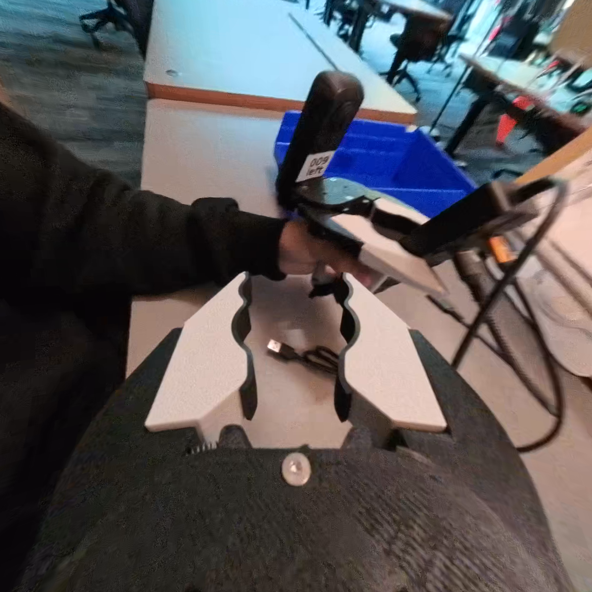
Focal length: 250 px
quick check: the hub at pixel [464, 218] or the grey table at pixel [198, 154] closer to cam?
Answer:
the hub
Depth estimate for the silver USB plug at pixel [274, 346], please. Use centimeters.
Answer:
28.8 centimeters
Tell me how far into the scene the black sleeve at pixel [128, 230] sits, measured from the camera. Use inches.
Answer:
10.4 inches
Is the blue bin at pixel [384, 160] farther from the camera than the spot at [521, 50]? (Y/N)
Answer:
N
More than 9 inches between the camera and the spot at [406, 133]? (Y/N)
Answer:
Y
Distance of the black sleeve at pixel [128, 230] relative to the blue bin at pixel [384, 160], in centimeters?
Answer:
50.9 centimeters
